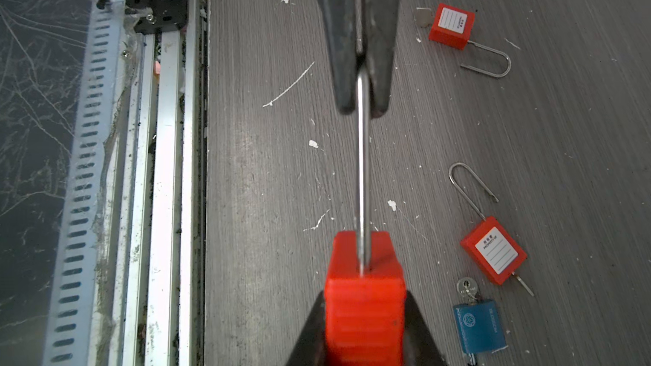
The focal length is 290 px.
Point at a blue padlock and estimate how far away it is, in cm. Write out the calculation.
Position in the image: (477, 321)
Opposite edges: (458, 331), (500, 322)
Span in pixels = √((500 − 458)² + (331 − 322)²) = 43 px
Physical span ≈ 3.9 cm
Depth = focal length × physical span ÷ span in pixels = 290 × 3.9 ÷ 43 = 26.3 cm
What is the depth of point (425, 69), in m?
0.35
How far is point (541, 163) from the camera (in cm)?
31.4
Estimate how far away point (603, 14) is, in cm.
37.3
